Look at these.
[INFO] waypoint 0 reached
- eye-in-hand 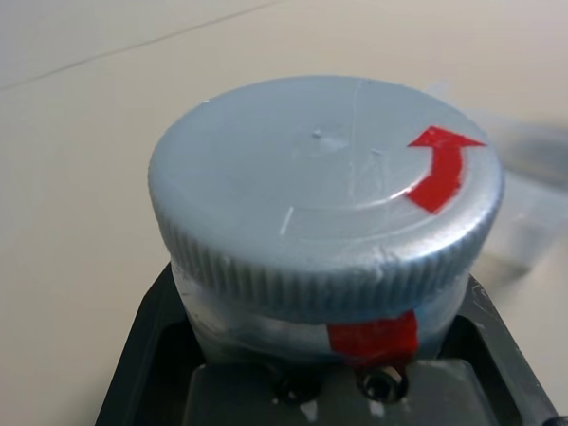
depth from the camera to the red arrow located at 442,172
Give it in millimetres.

65

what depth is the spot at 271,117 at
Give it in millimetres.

78

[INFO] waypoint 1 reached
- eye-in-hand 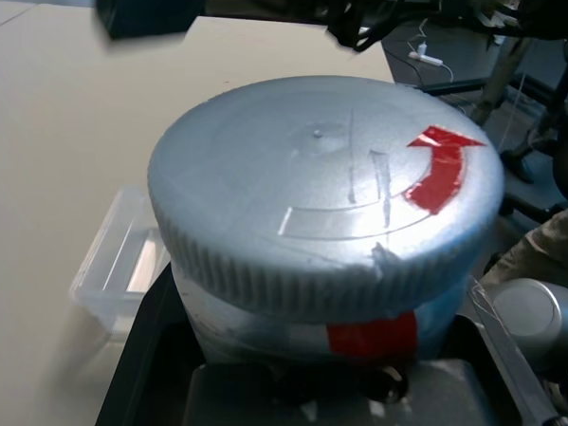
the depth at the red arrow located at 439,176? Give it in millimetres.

64

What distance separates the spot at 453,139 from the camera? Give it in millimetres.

72

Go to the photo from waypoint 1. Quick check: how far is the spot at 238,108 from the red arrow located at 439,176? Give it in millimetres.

43

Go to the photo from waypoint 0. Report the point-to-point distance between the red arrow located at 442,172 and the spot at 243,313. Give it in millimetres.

42

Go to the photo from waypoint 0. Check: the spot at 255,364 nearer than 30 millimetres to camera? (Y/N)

N

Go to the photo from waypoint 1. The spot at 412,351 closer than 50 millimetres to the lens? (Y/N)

N

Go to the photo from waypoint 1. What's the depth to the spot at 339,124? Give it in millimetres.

76

